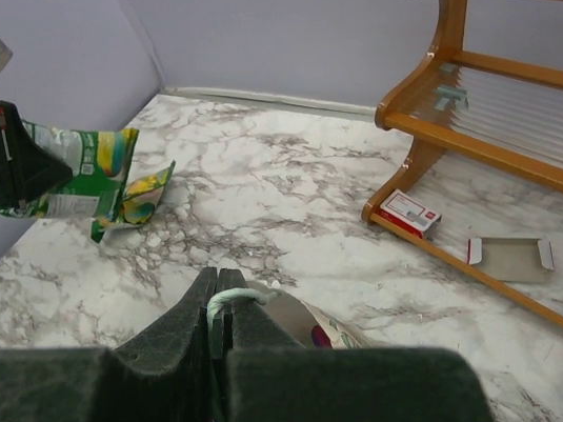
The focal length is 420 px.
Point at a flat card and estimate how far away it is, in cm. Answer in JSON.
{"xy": [508, 252], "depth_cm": 47.2}
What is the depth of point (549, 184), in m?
0.35
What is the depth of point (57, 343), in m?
0.61
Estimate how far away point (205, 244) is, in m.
0.64
